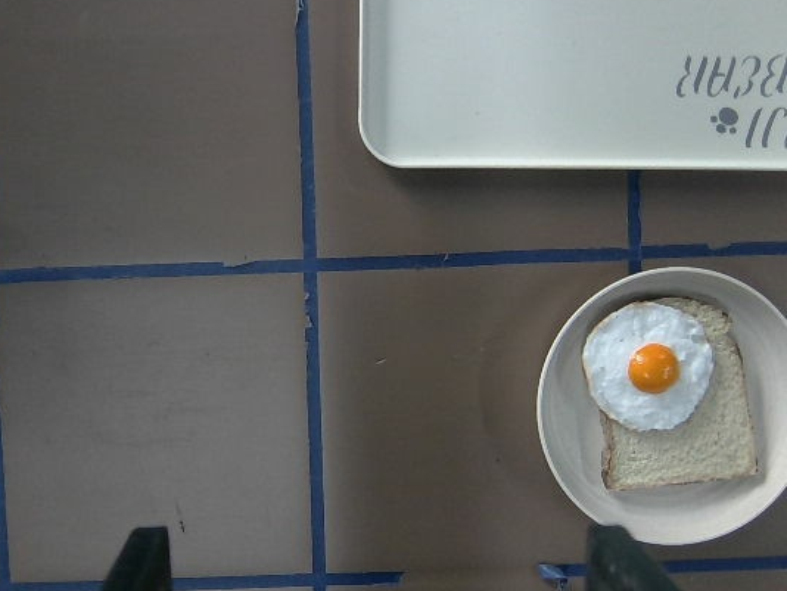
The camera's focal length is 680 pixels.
**Question:** distance left right from fingers to the bread at (709, 447)? A rough figure will do. Tell me briefly.
**Answer:** Taken left-right from the claw, the bread at (709, 447) is located 27 centimetres to the right.

**Question:** Let me know the depth of the bread at (709, 447). A rough figure will do. Tell me briefly.
**Answer:** The camera is separated from the bread at (709, 447) by 49 centimetres.

**Question:** Are my fingertips within 22 centimetres of the plate at (690, 513)? Return a boolean.
**Answer:** false

**Question:** Determine whether the fried egg at (647, 358) is positioned to the right of the gripper in the frame. Return a boolean.
**Answer:** true

**Question:** How far past the fingertips, in the pointing direction, is the fried egg at (647, 358)? A rough figure will do. Tell me briefly.
**Answer:** To be level with the fried egg at (647, 358), the gripper must still advance 31 centimetres.

